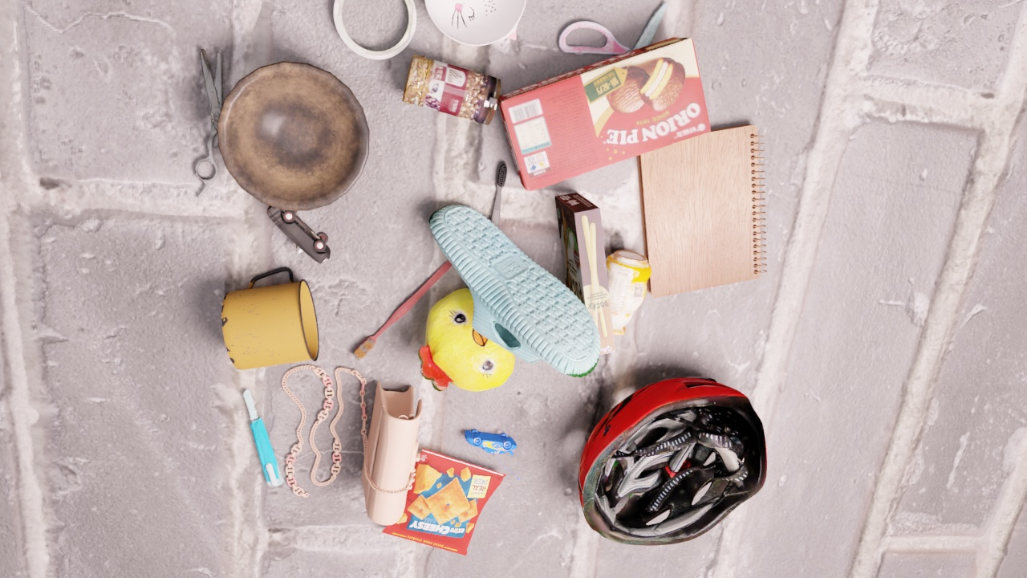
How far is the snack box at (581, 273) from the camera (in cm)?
93.6
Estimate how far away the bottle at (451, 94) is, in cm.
85.9
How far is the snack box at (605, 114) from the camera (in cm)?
88.2
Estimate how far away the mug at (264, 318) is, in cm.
89.4
